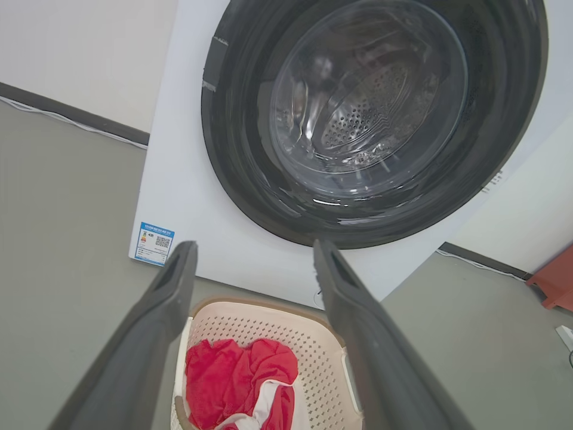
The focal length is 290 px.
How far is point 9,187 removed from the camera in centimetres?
64.1

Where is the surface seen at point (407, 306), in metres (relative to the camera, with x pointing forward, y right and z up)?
(0.954, 0.377, -0.285)

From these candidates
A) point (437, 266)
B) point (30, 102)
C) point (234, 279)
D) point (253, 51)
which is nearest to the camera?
point (253, 51)

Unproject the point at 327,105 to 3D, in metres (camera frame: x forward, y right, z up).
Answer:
(0.488, 0.067, 0.184)

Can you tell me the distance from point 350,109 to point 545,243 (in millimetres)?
1323

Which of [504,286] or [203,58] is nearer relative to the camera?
[203,58]

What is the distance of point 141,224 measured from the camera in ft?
1.88

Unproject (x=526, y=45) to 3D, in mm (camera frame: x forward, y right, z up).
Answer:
(403, 327, 232)

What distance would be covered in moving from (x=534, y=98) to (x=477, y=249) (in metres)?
1.04

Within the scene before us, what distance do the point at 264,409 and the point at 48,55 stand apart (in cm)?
117.8

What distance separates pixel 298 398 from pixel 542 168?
1.12m

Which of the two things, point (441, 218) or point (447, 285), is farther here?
point (447, 285)

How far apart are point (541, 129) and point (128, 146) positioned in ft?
3.53

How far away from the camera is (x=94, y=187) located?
0.76 m

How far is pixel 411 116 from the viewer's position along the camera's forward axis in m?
0.50

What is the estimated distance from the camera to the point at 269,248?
2.050 ft

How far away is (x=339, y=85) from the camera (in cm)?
47.0

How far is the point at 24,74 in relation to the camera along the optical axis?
2.856 feet

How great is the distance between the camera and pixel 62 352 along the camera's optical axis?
464 mm

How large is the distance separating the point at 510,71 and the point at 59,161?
1.04 metres

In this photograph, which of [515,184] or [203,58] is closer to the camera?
[203,58]

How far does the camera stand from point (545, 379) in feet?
3.17

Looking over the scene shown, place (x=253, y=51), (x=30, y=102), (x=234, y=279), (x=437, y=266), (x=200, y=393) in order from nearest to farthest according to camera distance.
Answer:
(x=253, y=51) → (x=200, y=393) → (x=234, y=279) → (x=30, y=102) → (x=437, y=266)
